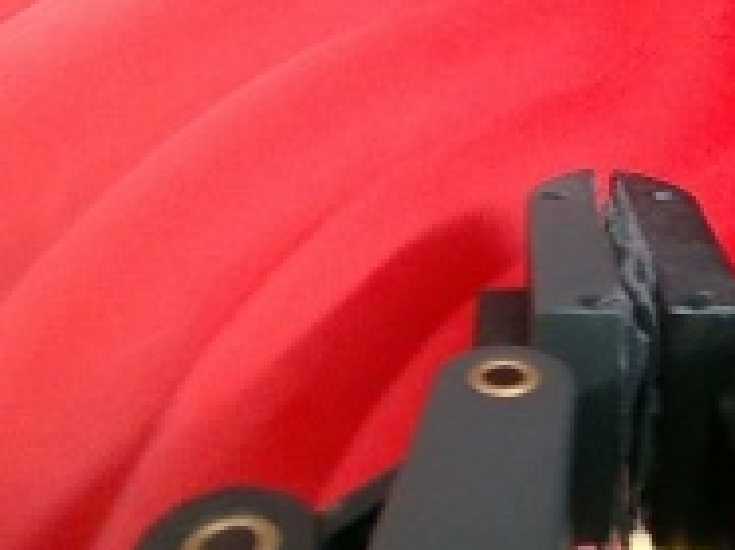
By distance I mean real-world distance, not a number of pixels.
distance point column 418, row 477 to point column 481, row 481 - 5 mm
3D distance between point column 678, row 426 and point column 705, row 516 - 11 mm
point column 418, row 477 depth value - 64 mm
